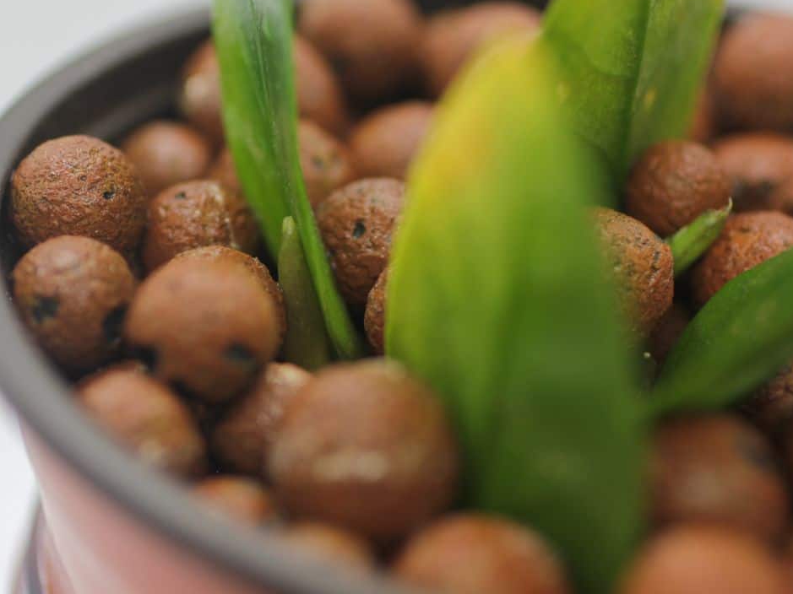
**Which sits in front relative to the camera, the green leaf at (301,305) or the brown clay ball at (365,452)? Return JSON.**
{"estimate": "brown clay ball"}

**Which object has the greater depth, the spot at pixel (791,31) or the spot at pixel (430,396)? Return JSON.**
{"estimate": "spot at pixel (791,31)"}

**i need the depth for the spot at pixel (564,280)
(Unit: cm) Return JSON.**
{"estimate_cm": 12.5}

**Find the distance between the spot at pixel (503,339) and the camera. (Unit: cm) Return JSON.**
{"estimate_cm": 13.0}

